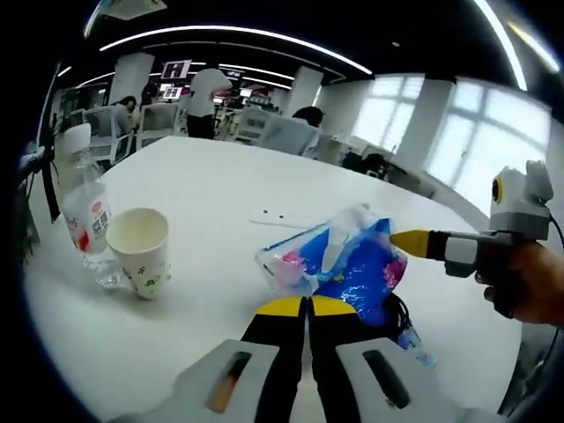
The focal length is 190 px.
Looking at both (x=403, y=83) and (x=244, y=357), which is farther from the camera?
(x=403, y=83)

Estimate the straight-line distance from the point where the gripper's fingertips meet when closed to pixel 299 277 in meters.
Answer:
0.01

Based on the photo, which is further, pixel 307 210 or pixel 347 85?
pixel 347 85

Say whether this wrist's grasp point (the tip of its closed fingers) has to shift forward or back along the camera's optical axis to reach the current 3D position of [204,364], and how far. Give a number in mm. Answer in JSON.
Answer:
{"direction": "back", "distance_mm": 79}

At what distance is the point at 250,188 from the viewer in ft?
1.43

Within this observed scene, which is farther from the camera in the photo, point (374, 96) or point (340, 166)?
point (374, 96)

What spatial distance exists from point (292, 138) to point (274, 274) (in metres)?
1.43

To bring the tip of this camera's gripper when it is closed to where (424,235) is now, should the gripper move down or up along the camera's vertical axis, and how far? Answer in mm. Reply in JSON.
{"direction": "up", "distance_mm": 34}

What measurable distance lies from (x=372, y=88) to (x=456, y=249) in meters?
4.84

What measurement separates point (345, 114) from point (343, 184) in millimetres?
4611

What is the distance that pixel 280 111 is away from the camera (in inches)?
197.29

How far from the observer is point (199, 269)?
206 mm

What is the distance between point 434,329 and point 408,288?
0.326 ft

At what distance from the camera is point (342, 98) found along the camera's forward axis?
455.2 cm

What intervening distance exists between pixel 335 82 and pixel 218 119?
431.1 centimetres

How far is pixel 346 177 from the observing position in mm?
812

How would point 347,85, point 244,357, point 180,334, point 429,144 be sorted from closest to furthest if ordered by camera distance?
point 244,357
point 180,334
point 429,144
point 347,85

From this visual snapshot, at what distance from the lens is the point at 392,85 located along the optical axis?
9.341ft

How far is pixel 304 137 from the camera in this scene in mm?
1419

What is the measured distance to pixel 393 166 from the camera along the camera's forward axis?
2.44m

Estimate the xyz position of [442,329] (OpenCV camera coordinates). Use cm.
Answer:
(25.0, 19.7, 21.2)

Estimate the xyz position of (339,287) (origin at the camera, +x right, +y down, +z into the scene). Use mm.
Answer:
(31, 56, 140)

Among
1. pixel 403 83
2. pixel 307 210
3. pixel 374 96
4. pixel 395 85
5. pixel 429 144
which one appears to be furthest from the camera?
pixel 374 96

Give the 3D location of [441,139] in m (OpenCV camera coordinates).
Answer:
(2.025, -1.124, 1.966)

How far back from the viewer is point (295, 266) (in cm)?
13.4

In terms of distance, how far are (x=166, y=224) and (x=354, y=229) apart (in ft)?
0.59

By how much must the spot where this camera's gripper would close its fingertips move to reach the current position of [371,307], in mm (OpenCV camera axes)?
(67, 31, 23)
